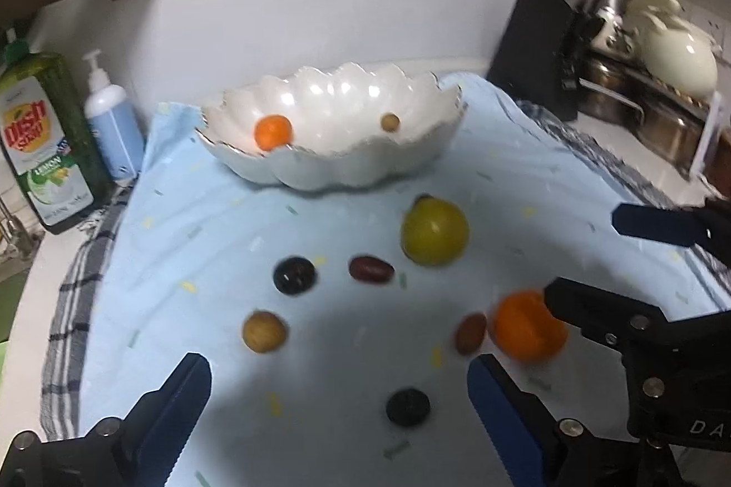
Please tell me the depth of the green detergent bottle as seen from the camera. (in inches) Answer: 11.6
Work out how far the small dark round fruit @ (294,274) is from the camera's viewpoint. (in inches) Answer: 8.7
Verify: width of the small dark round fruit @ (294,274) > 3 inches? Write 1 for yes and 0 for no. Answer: 0
